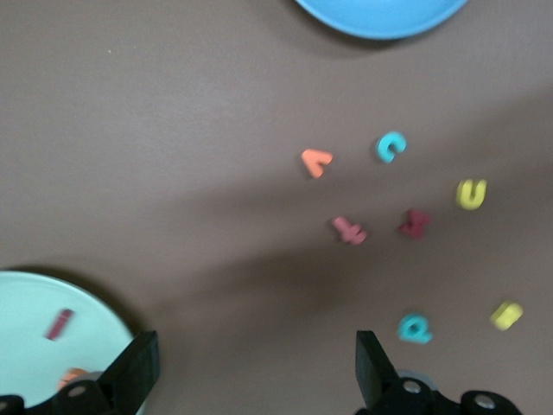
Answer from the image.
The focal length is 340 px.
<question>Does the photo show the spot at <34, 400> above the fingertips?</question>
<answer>No.</answer>
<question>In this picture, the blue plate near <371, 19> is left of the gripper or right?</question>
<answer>For the blue plate near <371, 19>, it's right.</answer>
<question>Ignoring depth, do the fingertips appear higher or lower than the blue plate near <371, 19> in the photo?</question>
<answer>The fingertips are lower in the photo.</answer>
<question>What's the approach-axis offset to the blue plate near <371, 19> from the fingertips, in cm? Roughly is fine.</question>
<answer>Estimated 13 centimetres.</answer>
